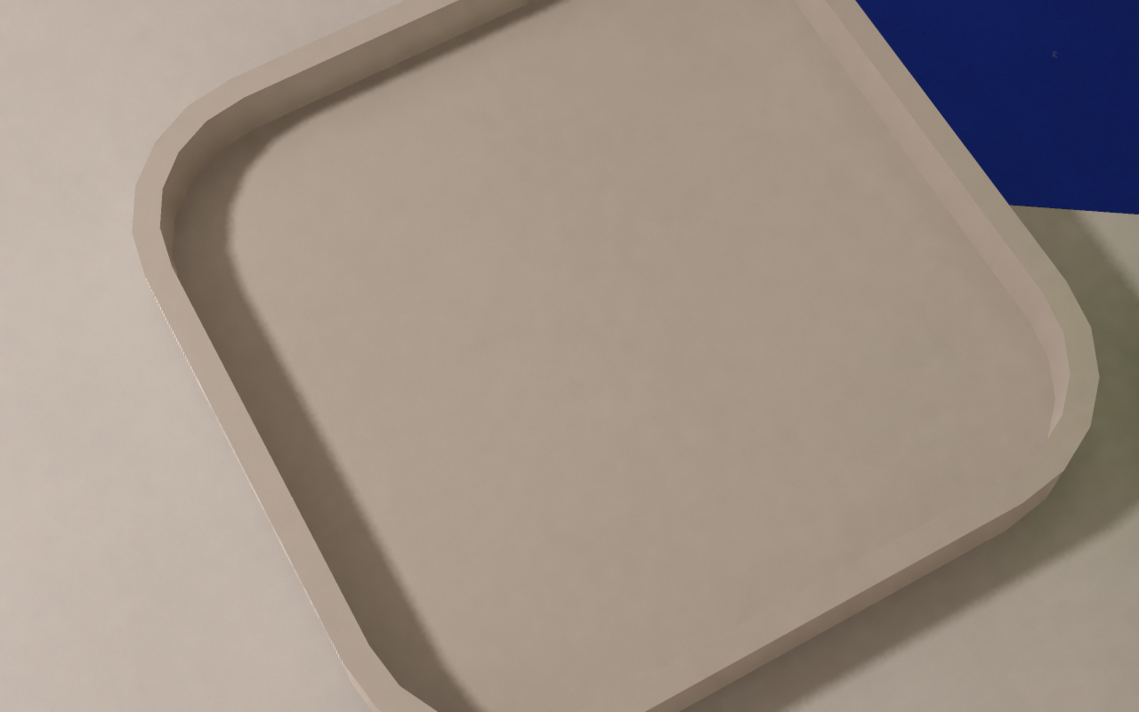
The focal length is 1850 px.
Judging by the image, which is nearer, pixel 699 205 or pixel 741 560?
pixel 741 560

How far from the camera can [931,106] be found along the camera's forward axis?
41.2 centimetres

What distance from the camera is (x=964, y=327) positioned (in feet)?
1.323

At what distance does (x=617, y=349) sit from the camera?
0.402 m

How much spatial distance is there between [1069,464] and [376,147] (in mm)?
169

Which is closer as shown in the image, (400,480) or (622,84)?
(400,480)

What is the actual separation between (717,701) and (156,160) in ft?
0.554

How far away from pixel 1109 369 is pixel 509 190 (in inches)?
5.44

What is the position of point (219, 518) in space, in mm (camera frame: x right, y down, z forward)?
(-74, 34, 389)

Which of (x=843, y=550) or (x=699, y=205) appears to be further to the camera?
(x=699, y=205)

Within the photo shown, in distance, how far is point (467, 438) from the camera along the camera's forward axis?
393mm

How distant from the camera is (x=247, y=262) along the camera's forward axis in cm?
41.1

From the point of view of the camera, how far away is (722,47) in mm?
435

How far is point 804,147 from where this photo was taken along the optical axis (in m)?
0.423

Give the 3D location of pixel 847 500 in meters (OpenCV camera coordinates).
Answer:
(0.058, 0.030, 0.387)

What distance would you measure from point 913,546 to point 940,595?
19 mm

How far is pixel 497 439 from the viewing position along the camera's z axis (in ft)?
1.290

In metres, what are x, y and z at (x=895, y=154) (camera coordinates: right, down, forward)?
(0.074, -0.046, 0.422)

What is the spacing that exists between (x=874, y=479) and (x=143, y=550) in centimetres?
15.4

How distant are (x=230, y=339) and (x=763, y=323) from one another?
116mm

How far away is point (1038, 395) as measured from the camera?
39.6 cm
